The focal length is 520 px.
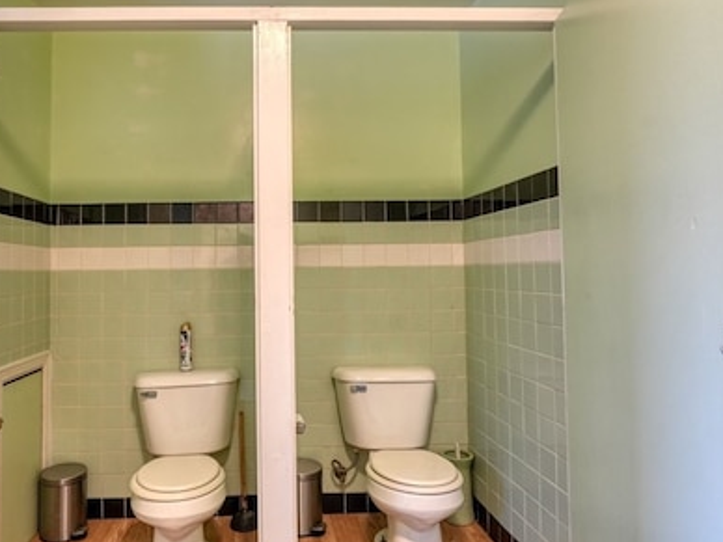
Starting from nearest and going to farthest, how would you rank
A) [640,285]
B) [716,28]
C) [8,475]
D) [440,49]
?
1. [716,28]
2. [640,285]
3. [8,475]
4. [440,49]

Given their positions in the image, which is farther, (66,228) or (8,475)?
(66,228)

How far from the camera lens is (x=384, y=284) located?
2.49 metres

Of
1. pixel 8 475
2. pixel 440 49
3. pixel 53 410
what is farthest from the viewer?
pixel 440 49

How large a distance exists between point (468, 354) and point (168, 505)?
146cm

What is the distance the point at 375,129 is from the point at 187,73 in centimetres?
93

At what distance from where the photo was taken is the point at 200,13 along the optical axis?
133 centimetres

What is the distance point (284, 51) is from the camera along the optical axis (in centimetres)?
135

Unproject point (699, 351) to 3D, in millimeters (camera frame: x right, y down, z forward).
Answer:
(572, 136, 1031)

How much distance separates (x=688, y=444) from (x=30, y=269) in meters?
2.16

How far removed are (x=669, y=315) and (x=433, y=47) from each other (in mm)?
1865

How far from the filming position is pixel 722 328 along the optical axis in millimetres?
977

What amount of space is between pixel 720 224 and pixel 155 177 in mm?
2062

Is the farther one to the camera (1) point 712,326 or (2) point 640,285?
(2) point 640,285

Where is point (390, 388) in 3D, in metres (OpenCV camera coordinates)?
(0.11, 0.50, 2.30)

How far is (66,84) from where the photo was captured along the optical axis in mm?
2208

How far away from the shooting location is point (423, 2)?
7.70 feet

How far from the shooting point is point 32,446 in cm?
201

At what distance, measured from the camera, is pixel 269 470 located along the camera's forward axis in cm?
134

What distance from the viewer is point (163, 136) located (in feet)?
7.56

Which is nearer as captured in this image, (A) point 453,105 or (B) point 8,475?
(B) point 8,475

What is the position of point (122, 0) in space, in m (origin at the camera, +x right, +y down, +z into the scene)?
(-1.02, -1.16, 2.05)

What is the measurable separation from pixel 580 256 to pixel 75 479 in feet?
6.75
